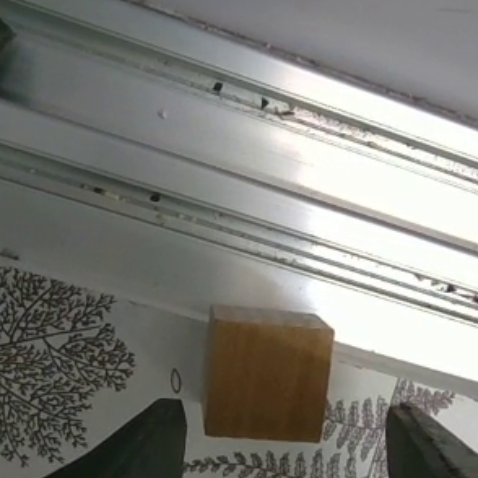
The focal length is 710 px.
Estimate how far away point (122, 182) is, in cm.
18.2
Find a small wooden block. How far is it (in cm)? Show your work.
Location: (269, 356)
Endpoints: (207, 370), (329, 378)
Apparent size = √((329 − 207)² + (378 − 370)²) = 122 px
True size ≈ 2.6 cm
Depth = focal length × true size / apparent size = 710 × 2.6 / 122 = 15.1 cm
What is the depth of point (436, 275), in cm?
19.8
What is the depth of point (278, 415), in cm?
14.9
